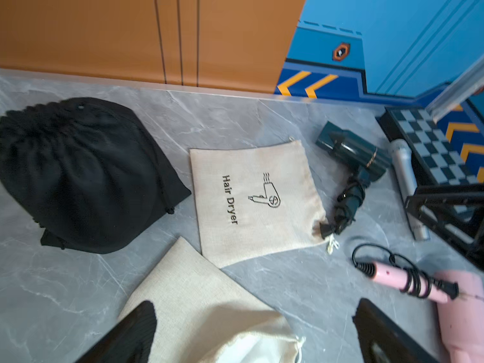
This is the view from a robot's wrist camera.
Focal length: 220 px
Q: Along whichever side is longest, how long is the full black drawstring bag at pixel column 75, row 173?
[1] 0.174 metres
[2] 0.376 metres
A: [1]
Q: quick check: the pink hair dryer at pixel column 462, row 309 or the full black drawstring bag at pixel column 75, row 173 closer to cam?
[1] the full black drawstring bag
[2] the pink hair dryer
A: [1]
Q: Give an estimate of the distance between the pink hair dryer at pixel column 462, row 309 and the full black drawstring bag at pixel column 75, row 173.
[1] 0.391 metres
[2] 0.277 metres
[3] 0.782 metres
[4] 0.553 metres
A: [4]
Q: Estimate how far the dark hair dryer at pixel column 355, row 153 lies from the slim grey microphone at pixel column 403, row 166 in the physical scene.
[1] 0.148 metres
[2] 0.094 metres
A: [1]
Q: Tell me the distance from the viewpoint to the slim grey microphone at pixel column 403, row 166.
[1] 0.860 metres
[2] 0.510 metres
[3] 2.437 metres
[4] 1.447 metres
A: [2]
